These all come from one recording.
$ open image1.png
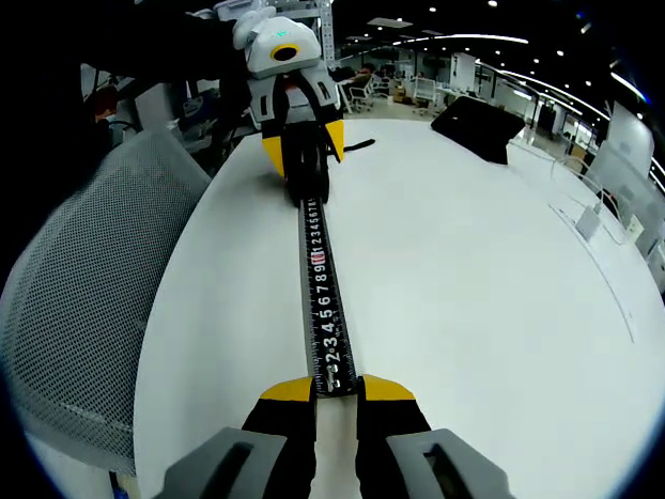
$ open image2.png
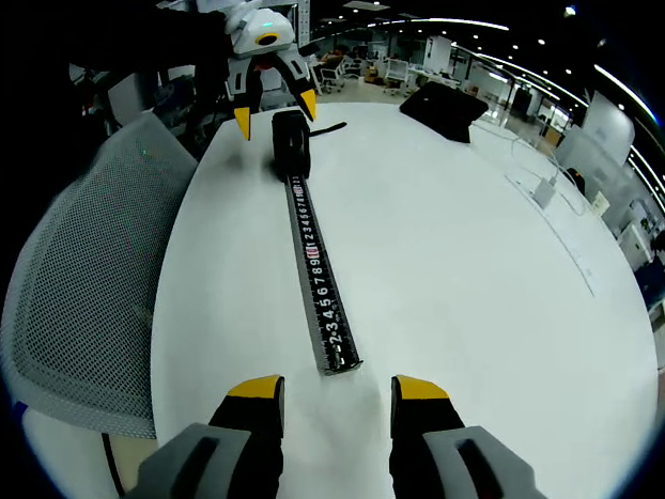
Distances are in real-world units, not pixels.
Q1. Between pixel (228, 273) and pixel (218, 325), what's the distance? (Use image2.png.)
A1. 49mm

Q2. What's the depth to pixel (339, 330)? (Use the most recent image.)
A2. I'd estimate 149mm.

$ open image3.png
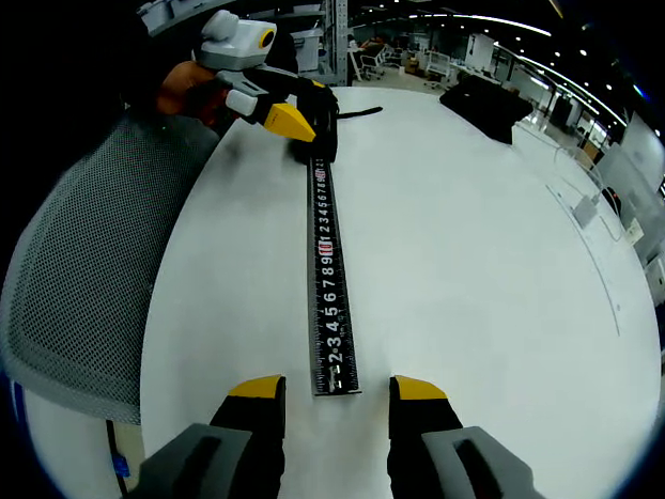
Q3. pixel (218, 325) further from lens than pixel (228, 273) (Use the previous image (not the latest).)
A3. No.

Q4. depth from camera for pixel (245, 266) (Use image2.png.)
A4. 195mm from the camera.

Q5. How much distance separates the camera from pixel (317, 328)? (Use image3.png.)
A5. 129mm from the camera.

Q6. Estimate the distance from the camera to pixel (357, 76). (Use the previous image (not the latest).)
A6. Approximately 3916mm.

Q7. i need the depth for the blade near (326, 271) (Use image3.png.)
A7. 154mm, roughly.

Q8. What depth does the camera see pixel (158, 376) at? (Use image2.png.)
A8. 125mm, roughly.

